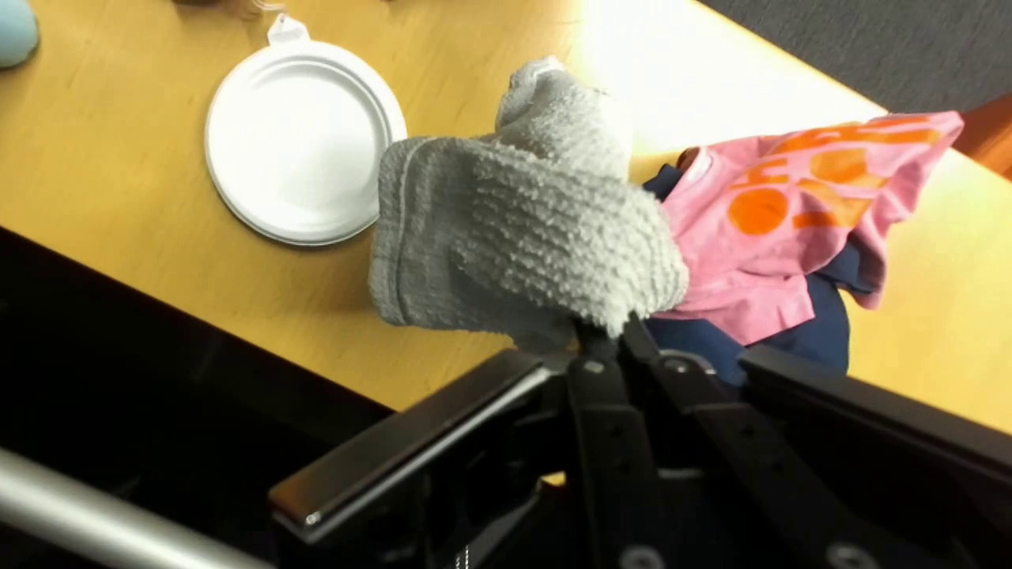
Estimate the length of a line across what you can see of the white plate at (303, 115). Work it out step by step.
Real span ≈ 17.8 cm
Edges: (268, 236), (334, 45)
Span in pixels = √((334 − 268)² + (236 − 45)²) = 202 px
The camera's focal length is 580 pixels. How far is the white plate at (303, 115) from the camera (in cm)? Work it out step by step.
Depth = focal length × real span ÷ span in pixels = 580 × 17.8 ÷ 202 = 51.1 cm
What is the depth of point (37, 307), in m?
1.271
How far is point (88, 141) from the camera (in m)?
0.518
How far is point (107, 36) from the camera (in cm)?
50.6
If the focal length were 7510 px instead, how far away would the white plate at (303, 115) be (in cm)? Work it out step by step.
Depth = focal length × real span ÷ span in pixels = 7510 × 17.8 ÷ 202 = 661.8 cm
